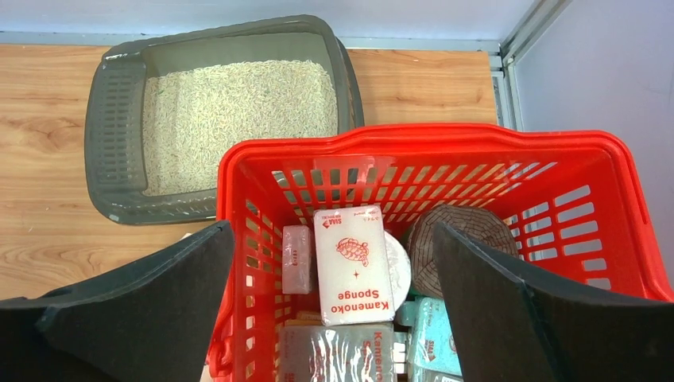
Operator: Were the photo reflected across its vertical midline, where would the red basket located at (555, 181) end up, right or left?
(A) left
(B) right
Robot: A
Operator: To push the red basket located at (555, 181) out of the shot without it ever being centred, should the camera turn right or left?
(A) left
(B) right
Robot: A
